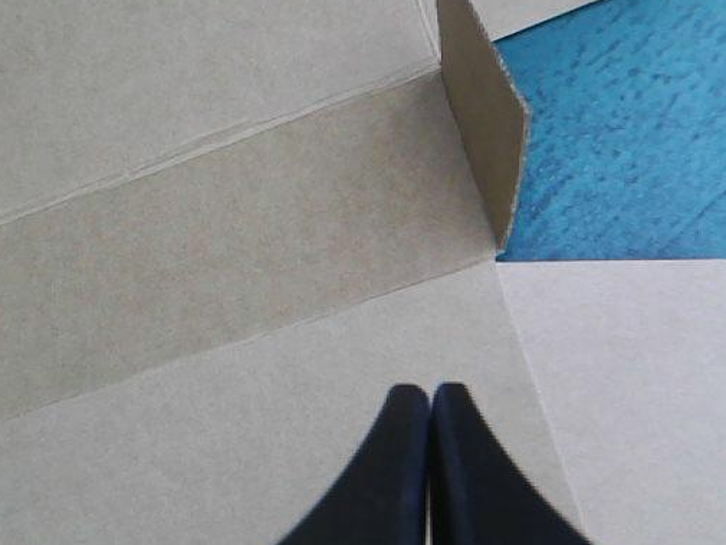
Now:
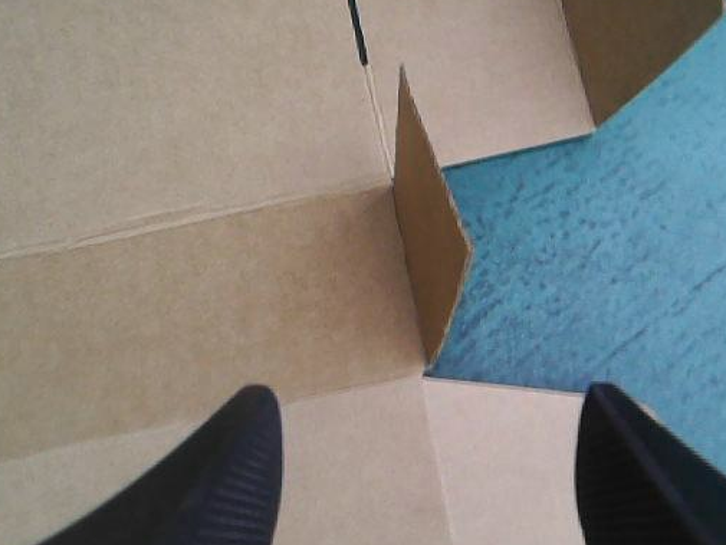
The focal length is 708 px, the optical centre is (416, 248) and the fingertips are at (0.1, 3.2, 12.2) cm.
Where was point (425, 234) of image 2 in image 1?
[480, 110]
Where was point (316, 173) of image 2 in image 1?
[359, 69]
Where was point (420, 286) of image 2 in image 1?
[481, 170]
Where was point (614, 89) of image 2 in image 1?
out of view
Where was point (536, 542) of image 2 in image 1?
[634, 409]
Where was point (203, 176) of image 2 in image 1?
[245, 89]
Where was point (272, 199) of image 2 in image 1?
[317, 103]
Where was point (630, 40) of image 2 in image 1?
out of view
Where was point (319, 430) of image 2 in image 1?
[397, 325]
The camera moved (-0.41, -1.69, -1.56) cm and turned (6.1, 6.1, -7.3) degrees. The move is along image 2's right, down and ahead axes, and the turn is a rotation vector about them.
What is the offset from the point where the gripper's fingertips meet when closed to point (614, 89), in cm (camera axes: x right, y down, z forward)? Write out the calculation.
Match in image 1: out of view, so can't triangulate
Estimated depth ≈ 33.0 cm
Right of the camera = (x - centre x) × depth / focal length = (614 - 416) × 33.0 / 708 = 9.2 cm
Down from the camera = (y - centre y) × depth / focal length = (89 - 248) × 33.0 / 708 = -7.4 cm
From the fingertips = (right, down, depth) - fingertips = (9.2, -7.4, 33.0) - (0.1, 3.2, 12.2) = (9.1, -10.6, 20.8) cm
Between the fingers? no
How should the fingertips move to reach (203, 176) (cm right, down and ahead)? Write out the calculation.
Match in image 1: (245, 89)
Lens distortion: small
Without the rotation = (245, 89) rotated by (-6.1, -6.1, 7.3) degrees = (185, 138)
Shift in y = 138 - 176 = -38 px
Pixels from centre = 138 - 248 = -110 px
Depth = (focal length × move down - pixels from centre × move ahead) / shift = (708 × (-1.69) - (-110) × (-1.56)) / (-38) = (-1196.52 - 171.6) / (-38) = -1368.12 / (-38) = 36.0 cm
Right of the camera = (x - centre x) × depth / focal length = (203 - 416) × 36.0 / 708 = -10.8 cm
Down from the camera = (y - centre y) × depth / focal length = (176 - 248) × 36.0 / 708 = -3.7 cm
From the fingertips = (right, down, depth) - fingertips = (-10.8, -3.7, 36.0) - (0.1, 3.2, 12.2) = (-10.9, -6.9, 23.8) cm
Between the fingers? no
